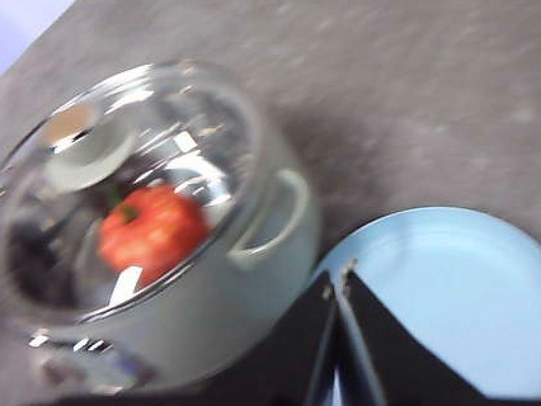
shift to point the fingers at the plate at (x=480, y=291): 0.106 metres to the right, then 0.162 metres down
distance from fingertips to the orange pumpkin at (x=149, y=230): 0.327 metres
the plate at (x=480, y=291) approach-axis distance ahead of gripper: 0.249 metres
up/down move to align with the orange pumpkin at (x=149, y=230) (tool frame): 0.122 metres down
